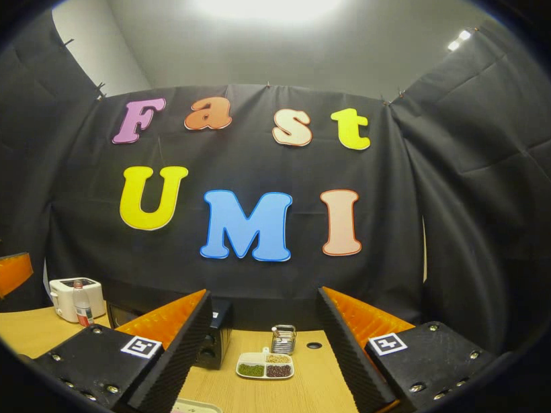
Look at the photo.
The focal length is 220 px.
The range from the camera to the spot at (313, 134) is 0.967 m.
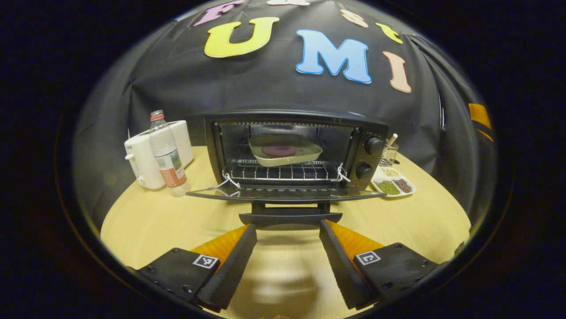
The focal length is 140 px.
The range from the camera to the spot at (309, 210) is 0.157 m.
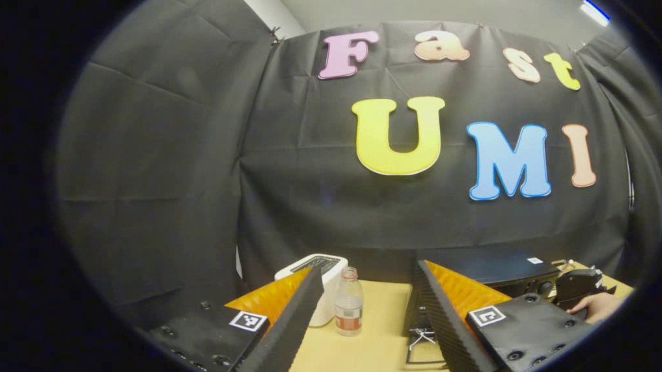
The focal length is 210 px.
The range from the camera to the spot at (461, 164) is 0.609 m.
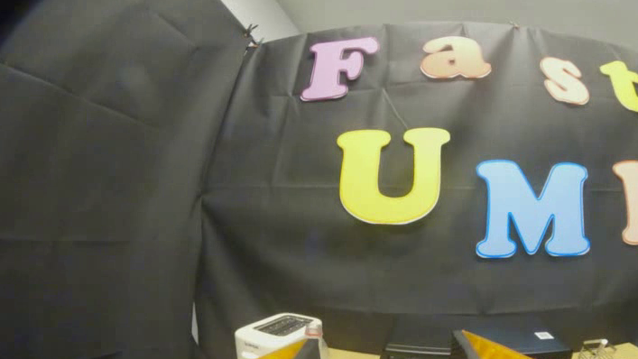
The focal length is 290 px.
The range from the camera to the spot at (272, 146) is 1.032 m.
